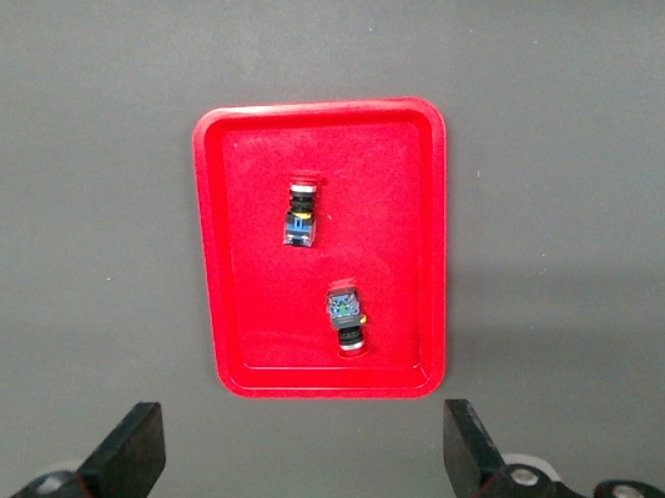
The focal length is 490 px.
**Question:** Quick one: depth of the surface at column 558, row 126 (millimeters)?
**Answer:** 506 millimeters or so.

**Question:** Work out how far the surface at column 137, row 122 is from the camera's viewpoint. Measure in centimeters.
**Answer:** It's roughly 54.6 centimeters from the lens.

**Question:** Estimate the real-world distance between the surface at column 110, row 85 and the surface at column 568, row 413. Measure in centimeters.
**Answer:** About 65.5 centimeters.

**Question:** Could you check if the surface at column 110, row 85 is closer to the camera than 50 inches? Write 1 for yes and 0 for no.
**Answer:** 1

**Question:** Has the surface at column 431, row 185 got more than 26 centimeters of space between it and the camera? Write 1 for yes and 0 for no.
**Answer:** 1

